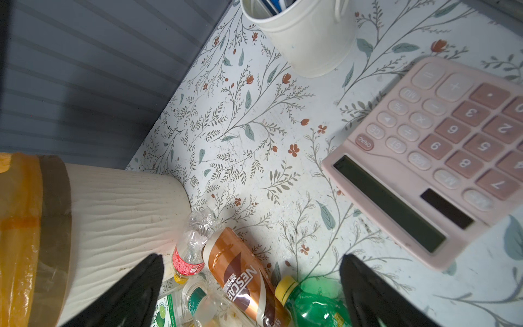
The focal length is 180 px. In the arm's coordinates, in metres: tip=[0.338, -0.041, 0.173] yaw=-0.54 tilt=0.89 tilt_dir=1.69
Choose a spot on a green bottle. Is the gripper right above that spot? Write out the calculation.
Green bottle: at (315, 310)
Going straight down, the gripper lands at: (331, 225)
Gap right in the image: about -0.019 m
Gap up in the image: about -0.083 m
Image right, in the arm's axes = (cos(yaw), sin(yaw)) = (cos(-0.54), sin(-0.54)) = (0.858, -0.514)
Image up, in the arm's axes = (-sin(yaw), cos(yaw)) = (0.514, 0.858)
Move = gap right * image right + gap up * image up = -0.019 * (0.858, -0.514) + (-0.083) * (0.514, 0.858) = (-0.059, -0.061) m
Target = tip + move = (0.338, -0.041) + (-0.059, -0.061) = (0.279, -0.102) m
Length of the move = sqrt((-0.059)^2 + (-0.061)^2) = 0.085 m
Lined up (within 0.02 m)? 0.085 >= 0.02, so no
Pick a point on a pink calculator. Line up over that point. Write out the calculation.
Pink calculator: at (427, 165)
Going straight down, the gripper lands at: (331, 225)
Gap right in the image: about 0.090 m
Gap up in the image: about 0.056 m
Image right, in the arm's axes = (cos(yaw), sin(yaw)) = (cos(-0.54), sin(-0.54)) = (0.858, -0.514)
Image up, in the arm's axes = (-sin(yaw), cos(yaw)) = (0.514, 0.858)
Move = gap right * image right + gap up * image up = 0.090 * (0.858, -0.514) + 0.056 * (0.514, 0.858) = (0.106, 0.002) m
Target = tip + move = (0.338, -0.041) + (0.106, 0.002) = (0.444, -0.039) m
Length of the move = sqrt(0.106^2 + 0.002^2) = 0.106 m
Already lined up (within 0.02 m)? 0.106 >= 0.02, so no
